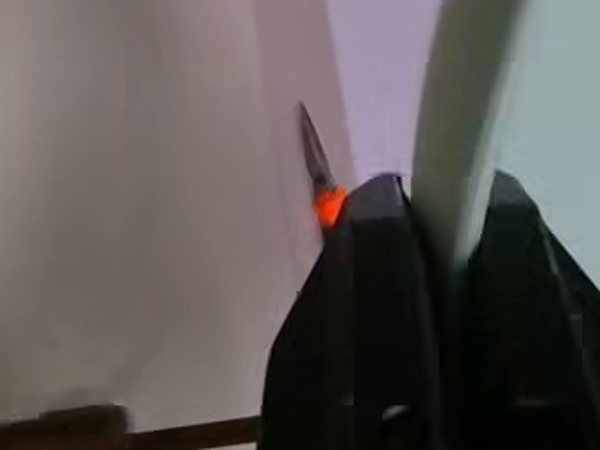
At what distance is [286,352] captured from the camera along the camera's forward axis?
66 mm

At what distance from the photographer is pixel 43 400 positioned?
255 millimetres

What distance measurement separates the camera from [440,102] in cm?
7.1

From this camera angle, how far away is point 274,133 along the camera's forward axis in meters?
0.49

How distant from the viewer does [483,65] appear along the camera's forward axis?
6.5 centimetres

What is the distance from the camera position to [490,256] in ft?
0.22

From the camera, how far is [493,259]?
0.07 meters

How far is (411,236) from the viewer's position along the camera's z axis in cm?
7.2
